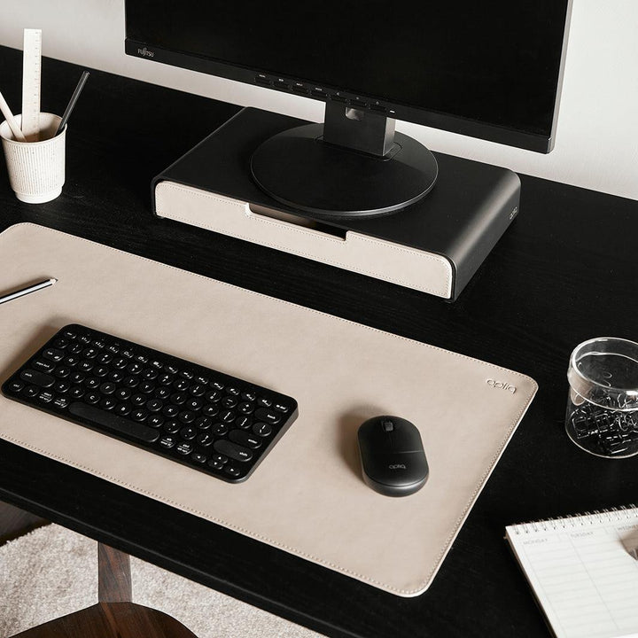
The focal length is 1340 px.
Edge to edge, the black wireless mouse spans 0.07 m.
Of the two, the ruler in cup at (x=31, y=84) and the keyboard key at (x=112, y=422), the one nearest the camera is the keyboard key.
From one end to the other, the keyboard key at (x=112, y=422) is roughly 0.10 m.
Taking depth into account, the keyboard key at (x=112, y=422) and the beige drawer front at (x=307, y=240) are 0.38 m apart.
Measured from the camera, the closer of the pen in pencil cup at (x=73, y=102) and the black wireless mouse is the black wireless mouse.
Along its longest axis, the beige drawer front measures 0.39 m.
